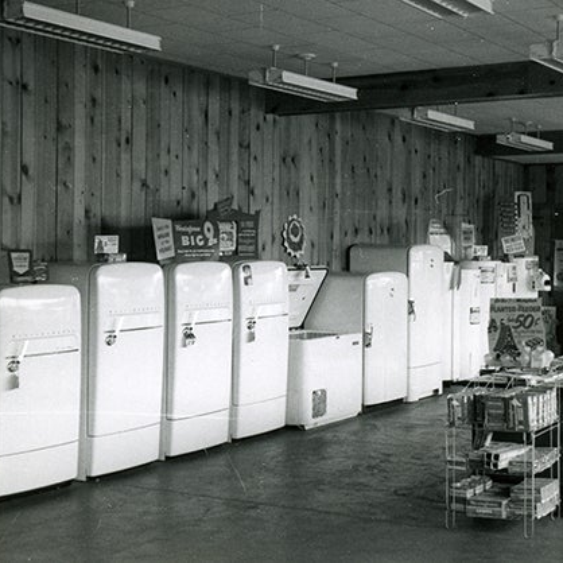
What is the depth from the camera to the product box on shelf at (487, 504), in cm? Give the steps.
Opposite edges: (465, 505), (510, 508)
True size parallel to the image plane ~ 25.1 cm
Size in pixels = sqrt((510 - 465)**2 + (508 - 505)**2) = 45 px
Focal length ~ 1030 px
Depth = focal length * true size / size in pixels = 1030 * 25.1 / 45 = 574.5 cm
